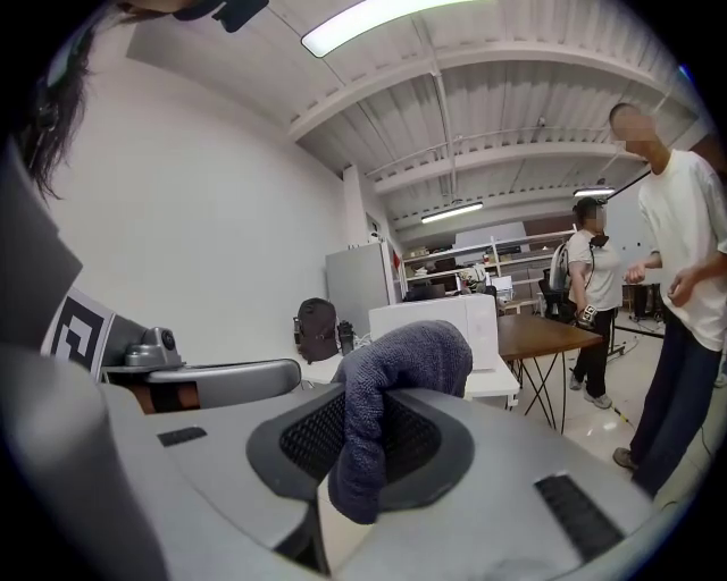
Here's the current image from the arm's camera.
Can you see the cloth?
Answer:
yes
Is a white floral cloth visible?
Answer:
no
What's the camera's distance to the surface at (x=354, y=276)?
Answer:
about 134.1 cm
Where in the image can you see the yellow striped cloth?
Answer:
yellow striped cloth not found
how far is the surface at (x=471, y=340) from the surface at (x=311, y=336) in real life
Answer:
about 78.1 cm
